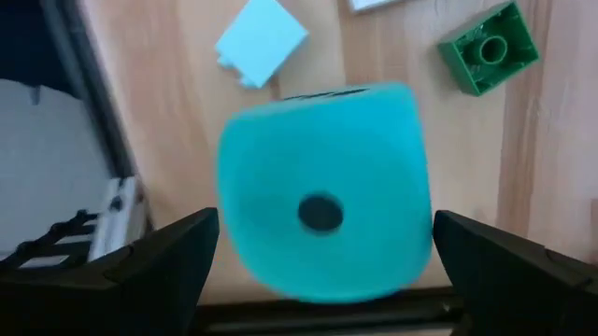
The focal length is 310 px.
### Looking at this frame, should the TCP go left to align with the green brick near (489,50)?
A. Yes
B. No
B

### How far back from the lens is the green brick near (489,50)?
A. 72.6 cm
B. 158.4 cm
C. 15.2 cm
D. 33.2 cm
C

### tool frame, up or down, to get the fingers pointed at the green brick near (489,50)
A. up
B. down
A

